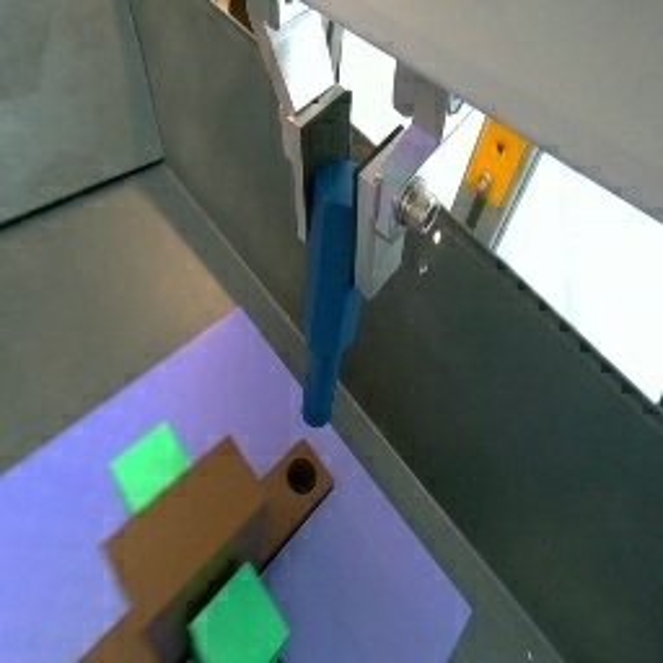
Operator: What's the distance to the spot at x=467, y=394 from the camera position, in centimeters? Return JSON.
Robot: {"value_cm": 29.9}
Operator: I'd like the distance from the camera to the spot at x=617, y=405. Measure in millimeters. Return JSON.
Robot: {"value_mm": 238}
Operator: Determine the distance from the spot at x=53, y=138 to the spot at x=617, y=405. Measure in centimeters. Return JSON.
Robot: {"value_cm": 51.6}
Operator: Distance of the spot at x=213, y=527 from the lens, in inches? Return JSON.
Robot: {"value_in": 6.5}
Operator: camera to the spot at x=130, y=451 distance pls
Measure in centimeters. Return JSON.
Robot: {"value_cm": 19.7}
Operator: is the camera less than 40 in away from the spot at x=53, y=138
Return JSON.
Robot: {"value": true}
